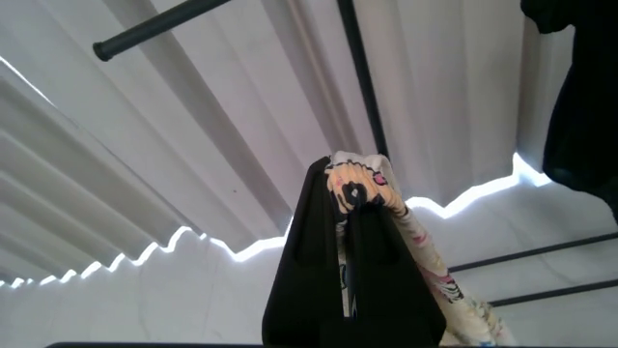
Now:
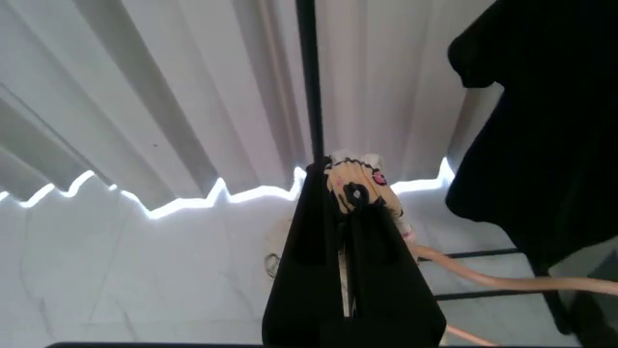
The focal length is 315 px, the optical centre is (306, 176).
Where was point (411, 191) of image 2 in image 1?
[489, 195]
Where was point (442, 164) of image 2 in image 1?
[514, 159]
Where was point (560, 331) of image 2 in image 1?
out of view
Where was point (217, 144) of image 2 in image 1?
[287, 179]
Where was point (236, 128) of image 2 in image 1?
[301, 160]
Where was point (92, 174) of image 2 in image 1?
[186, 229]
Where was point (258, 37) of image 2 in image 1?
[309, 74]
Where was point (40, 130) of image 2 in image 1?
[144, 196]
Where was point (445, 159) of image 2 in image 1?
[516, 153]
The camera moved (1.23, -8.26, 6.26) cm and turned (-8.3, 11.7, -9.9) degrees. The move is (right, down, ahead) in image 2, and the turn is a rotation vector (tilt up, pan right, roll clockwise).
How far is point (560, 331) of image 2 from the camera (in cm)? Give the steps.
Match in image 1: out of view, so can't triangulate
Estimated depth: about 102.2 cm
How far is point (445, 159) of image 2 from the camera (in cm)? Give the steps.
Match in image 1: (516, 153)
Lens distortion: small
Without the rotation = (516, 153) rotated by (8.3, -11.7, 9.9) degrees = (440, 140)
Disparity in y = 140 - 159 = -19 px
Pixels from centre = 140 - 176 = -36 px
Depth = (focal length * move down - pixels from centre * move ahead) / disparity = (315 * (-8.26) - (-36) * 6.26) / (-19) = (-2601.9 - (-225.36)) / (-19) = -2376.54 / (-19) = 125.1 cm
